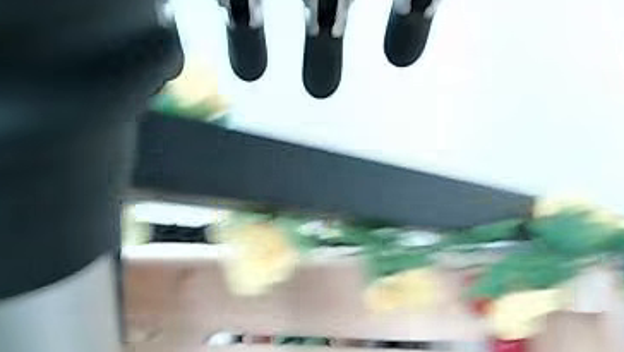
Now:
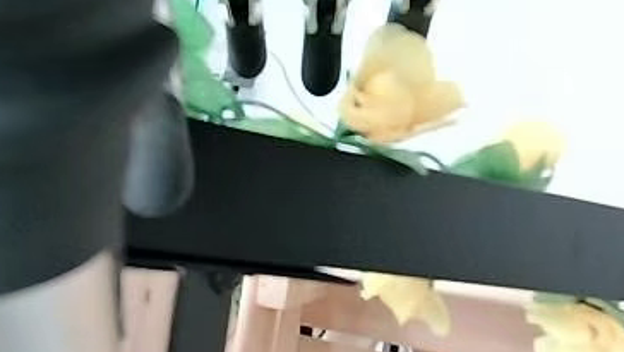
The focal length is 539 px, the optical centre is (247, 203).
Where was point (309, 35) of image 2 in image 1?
on the gripper
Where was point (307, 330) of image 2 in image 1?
hidden
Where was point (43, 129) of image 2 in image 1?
on the gripper
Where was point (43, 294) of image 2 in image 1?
on the gripper
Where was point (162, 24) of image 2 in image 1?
on the gripper
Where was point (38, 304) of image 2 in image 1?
on the gripper
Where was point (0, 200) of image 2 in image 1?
on the gripper
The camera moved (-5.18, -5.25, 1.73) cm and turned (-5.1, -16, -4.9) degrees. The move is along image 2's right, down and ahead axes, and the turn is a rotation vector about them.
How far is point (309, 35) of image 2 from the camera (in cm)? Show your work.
Same point in image 1: it moves with the camera, so can't triangulate
Depth by eye ~ 16.4 cm
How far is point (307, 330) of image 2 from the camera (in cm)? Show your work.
Same point in image 1: hidden, so can't triangulate
Depth by eye ~ 52.3 cm
